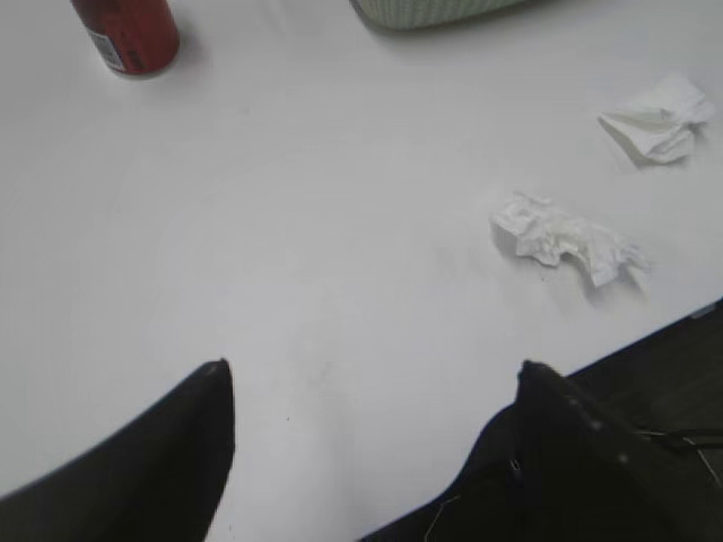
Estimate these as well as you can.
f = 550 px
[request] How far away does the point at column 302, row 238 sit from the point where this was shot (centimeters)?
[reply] 36.4
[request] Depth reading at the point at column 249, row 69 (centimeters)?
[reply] 42.0
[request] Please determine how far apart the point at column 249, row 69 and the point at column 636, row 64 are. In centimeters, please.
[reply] 29.0
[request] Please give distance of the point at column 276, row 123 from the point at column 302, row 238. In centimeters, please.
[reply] 9.4
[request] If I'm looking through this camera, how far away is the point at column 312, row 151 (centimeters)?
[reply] 39.1
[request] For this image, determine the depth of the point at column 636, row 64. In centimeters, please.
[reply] 41.8
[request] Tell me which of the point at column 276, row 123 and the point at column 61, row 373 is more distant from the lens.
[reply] point at column 276, row 123
